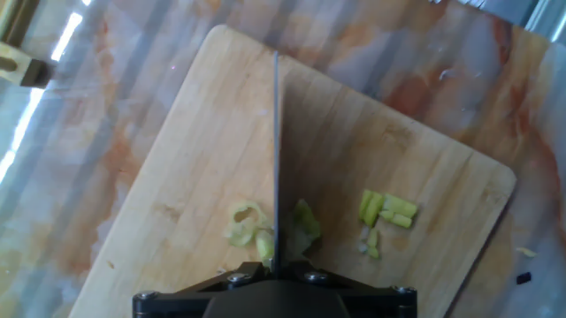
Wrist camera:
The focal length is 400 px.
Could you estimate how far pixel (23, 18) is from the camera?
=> approx. 28.0 centimetres
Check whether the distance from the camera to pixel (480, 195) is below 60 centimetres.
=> yes
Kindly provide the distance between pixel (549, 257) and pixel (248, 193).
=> approx. 23.5 centimetres
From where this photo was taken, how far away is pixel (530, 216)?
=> approx. 30.1 centimetres
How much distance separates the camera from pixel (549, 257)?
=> approx. 30.6 centimetres
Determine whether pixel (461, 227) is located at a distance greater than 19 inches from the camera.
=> no
